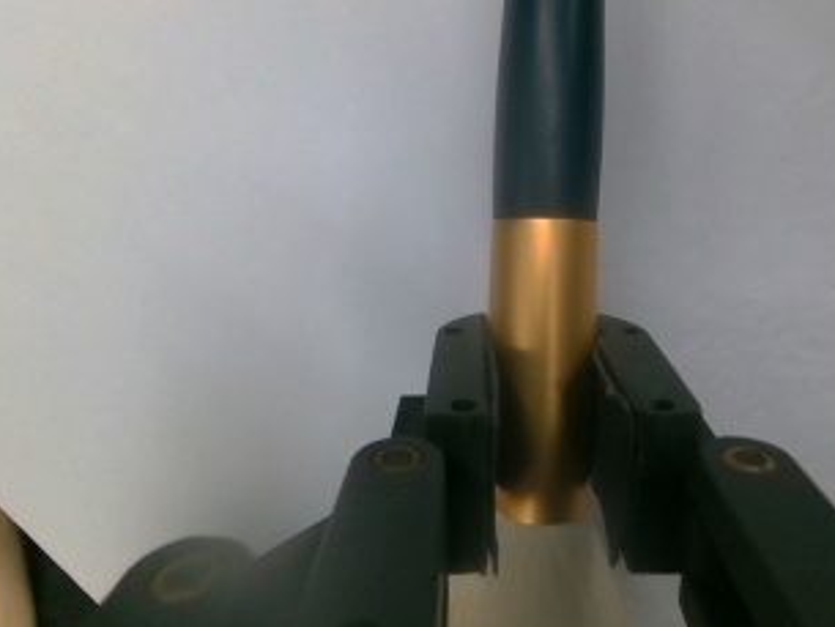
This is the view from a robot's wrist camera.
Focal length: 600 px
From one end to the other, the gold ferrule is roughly 44 mm.
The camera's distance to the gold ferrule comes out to 81 mm.
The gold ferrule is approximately 13 mm in width.
